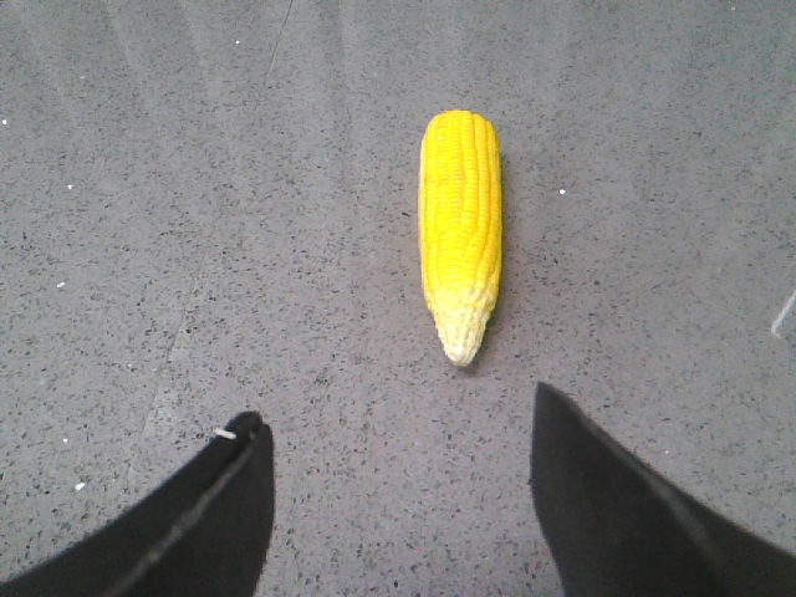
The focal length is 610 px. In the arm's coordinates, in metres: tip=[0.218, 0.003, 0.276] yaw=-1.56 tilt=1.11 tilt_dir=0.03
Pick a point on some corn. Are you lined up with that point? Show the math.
Corn: at (463, 223)
Where the gripper would land if lowered straight down: below the image
Error right in the image ≈ 0.027 m
Error up in the image ≈ 0.192 m
Image right, in the arm's axes = (cos(yaw), sin(yaw)) = (cos(-1.56), sin(-1.56)) = (0.011, -1.000)
Image up, in the arm's axes = (-sin(yaw), cos(yaw)) = (1.000, 0.011)
Move = error right · image right + error up · image up = 0.027 · (0.011, -1.000) + 0.192 · (1.000, 0.011) = (0.192, -0.025) m
New position = tip + move = (0.218, 0.003) + (0.192, -0.025) = (0.410, -0.022) m
Length of the move = √(0.192² + (-0.025)²) = 0.194 m
Lined up (within 0.02 m)? 0.194 ≥ 0.02, so no
